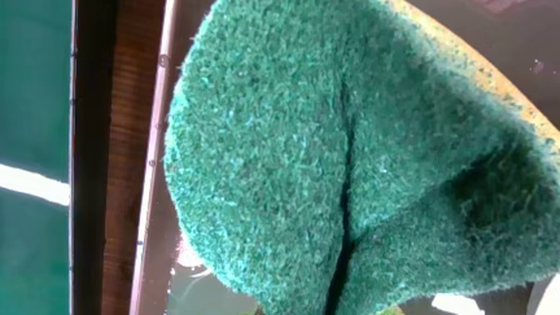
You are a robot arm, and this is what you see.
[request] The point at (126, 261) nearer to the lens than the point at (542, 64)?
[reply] no
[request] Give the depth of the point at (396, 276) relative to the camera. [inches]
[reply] ~2.7 inches
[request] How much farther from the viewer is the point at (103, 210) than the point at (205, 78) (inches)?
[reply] ~4.4 inches
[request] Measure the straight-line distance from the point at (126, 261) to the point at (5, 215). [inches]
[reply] ~2.2 inches
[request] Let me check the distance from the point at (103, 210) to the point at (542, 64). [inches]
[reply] ~7.3 inches
